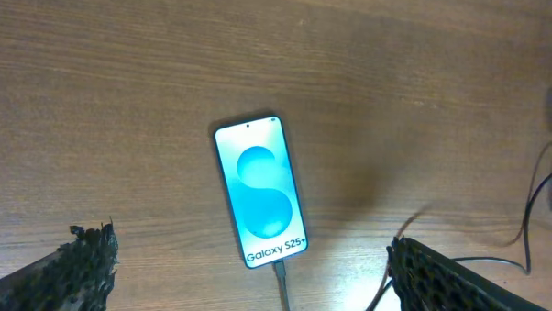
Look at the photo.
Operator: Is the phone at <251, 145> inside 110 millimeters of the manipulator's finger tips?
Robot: no
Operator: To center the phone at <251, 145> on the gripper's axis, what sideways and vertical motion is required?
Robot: left: 8 millimeters, down: 66 millimeters
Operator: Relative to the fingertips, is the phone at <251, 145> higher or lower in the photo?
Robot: higher
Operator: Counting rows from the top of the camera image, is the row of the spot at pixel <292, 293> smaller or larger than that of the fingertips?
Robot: larger
